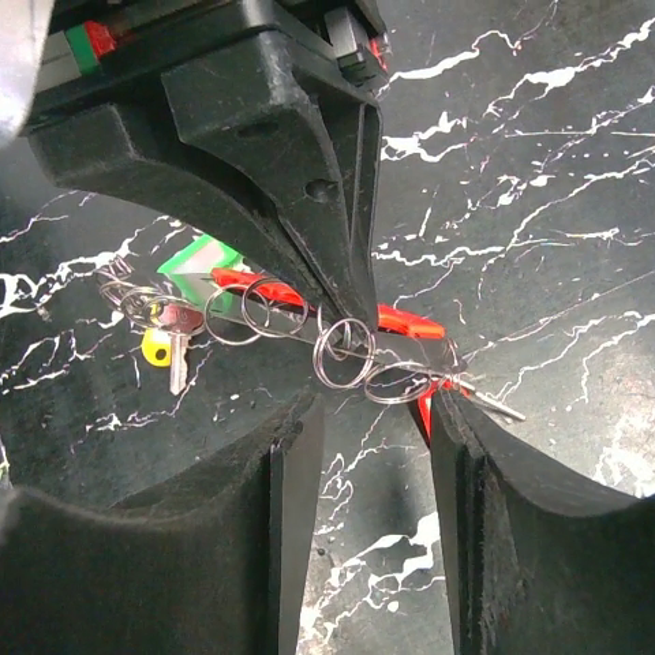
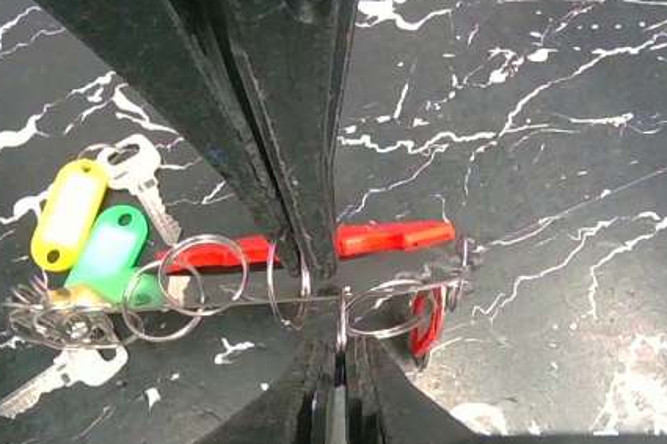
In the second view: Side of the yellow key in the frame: left.
